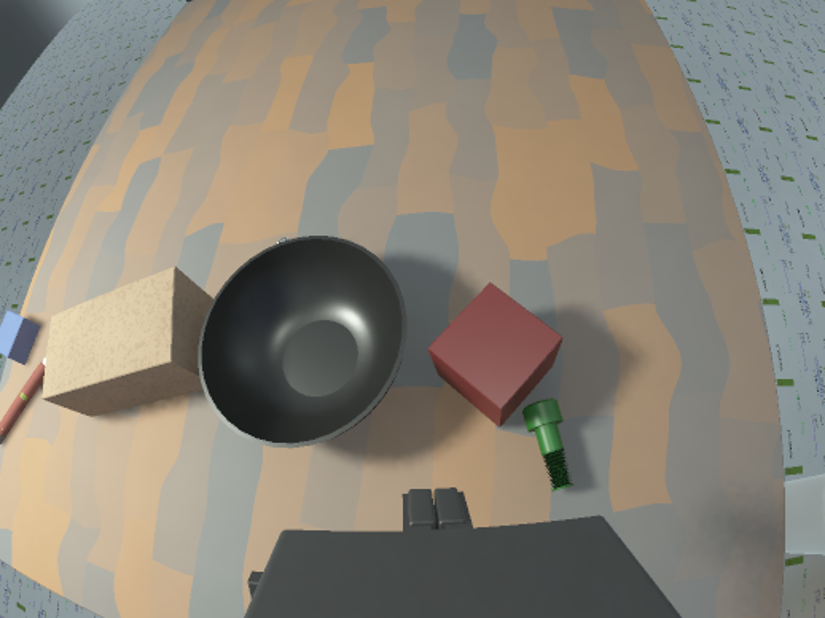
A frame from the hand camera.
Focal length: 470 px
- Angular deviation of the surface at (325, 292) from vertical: 48°
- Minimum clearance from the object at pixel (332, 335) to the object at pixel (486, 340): 1.5 centimeters
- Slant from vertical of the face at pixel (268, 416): 39°
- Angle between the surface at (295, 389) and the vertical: 85°
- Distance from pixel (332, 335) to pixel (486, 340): 13.3 centimeters
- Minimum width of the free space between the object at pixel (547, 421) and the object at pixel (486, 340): 0.5 centimeters
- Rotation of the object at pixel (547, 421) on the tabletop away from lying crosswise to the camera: 78°
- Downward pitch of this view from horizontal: 64°
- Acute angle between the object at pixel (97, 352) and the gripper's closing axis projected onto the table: 10°
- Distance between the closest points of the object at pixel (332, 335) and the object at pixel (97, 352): 1.6 centimeters
